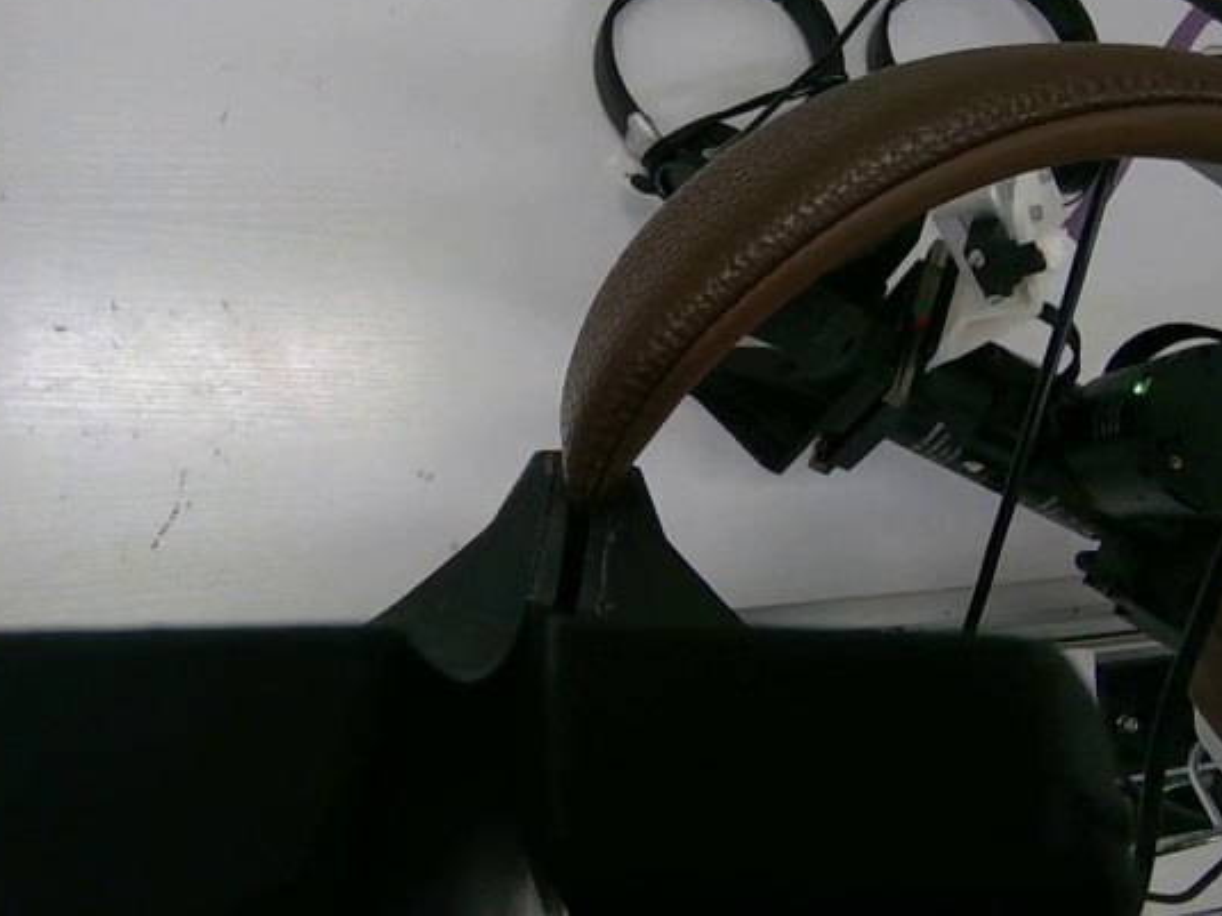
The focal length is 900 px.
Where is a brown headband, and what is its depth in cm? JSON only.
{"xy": [912, 138], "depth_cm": 10.6}
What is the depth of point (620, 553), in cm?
9.9
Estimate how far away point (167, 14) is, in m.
0.453
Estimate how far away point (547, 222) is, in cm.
50.0
